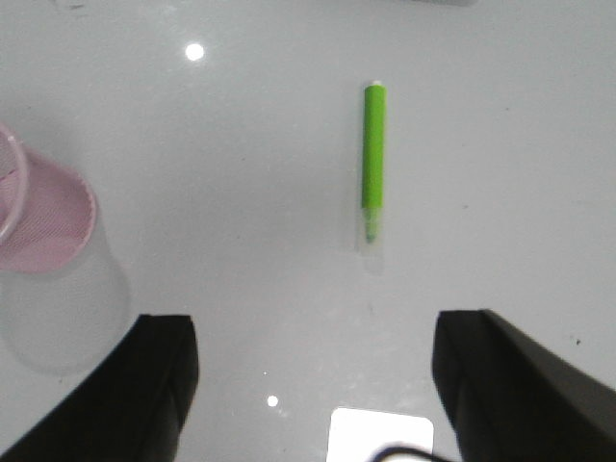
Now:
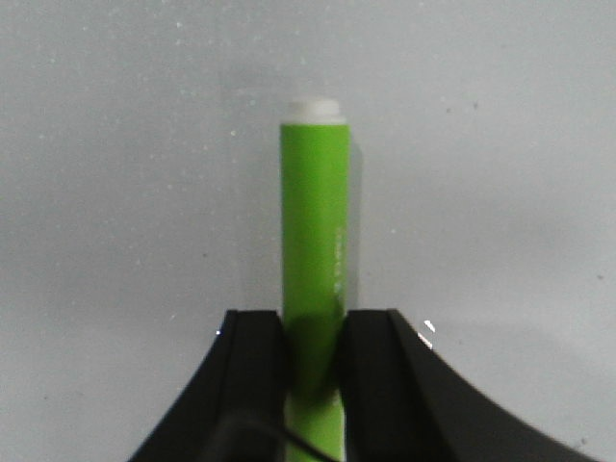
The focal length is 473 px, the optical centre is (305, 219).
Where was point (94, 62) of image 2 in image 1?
[304, 77]
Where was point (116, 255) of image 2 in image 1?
[305, 134]
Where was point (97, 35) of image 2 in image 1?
[306, 69]
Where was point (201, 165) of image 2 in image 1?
[334, 106]
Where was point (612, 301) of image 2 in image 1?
[468, 152]
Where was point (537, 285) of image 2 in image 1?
[443, 146]
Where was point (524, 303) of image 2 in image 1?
[439, 152]
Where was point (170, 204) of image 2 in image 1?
[324, 118]
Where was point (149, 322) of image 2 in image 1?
[313, 157]
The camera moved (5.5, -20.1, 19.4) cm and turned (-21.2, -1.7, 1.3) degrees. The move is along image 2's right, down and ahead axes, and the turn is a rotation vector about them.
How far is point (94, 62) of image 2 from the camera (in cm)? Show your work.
Same point in image 1: (304, 77)
Lens distortion: small
With the camera's turn undone = (304, 77) rotated by (21.2, 1.7, -1.3) degrees = (313, -150)
Parallax in x = 313 - 94 = 219 px
Pixels from centre = 313 - 305 = 8 px
Depth = (focal length × move right - pixels from centre × move ahead) / parallax = (473 × 5.5 - 8 × 19.4) / 219 = (2601.5 - 155.2) / 219 = 2446.3 / 219 = 11.2 cm
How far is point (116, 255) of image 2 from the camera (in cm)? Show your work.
Same point in image 1: (305, 134)
Lens distortion: small
With the camera's turn undone = (305, 134) rotated by (21.2, 1.7, -1.3) degrees = (316, -70)
Parallax in y = -70 - 255 = -325 px
Pixels from centre = -70 - 219 = -289 px
Depth = (focal length × move down - pixels from centre × move ahead) / parallax = (473 × (-20.1) - (-289) × 19.4) / (-325) = (-9507.3 - (-5606.6)) / (-325) = -3900.7 / (-325) = 12.0 cm
